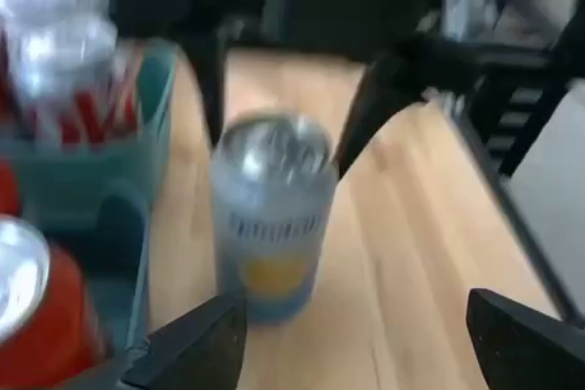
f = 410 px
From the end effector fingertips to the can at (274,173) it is 12 centimeters.
